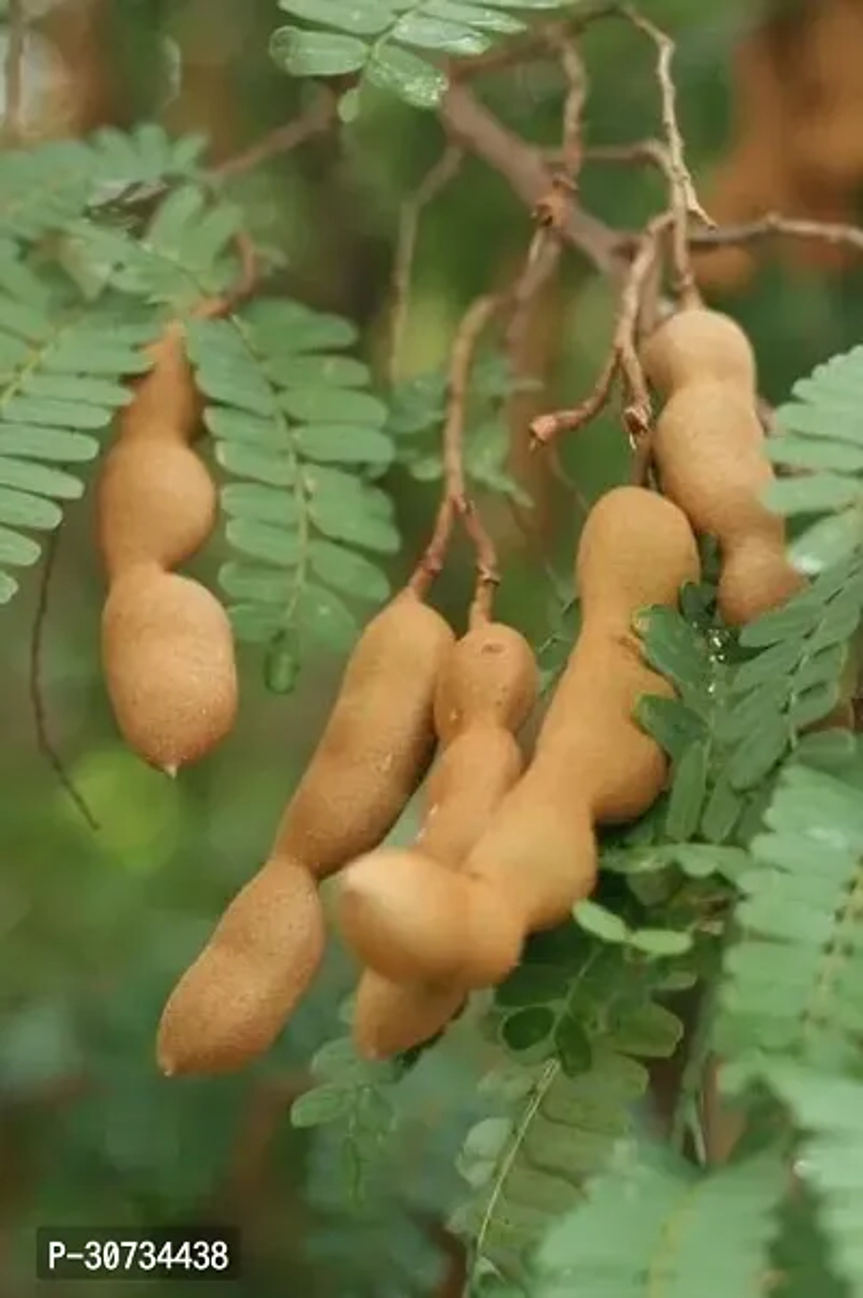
* **farther from lens, the brown tamarind pod at 551,785 or the green leaf at 333,406:** green leaf
* **direct distance the brown tamarind pod at 551,785–the green leaf at 333,406 (cm):** 16.8
* **the spot at pixel 713,570 z distance from camera (cm):** 70.9
* **the spot at pixel 188,520 distance to camera (cm):** 74.8
* **the spot at pixel 238,356 distance from lens (cm):** 79.4
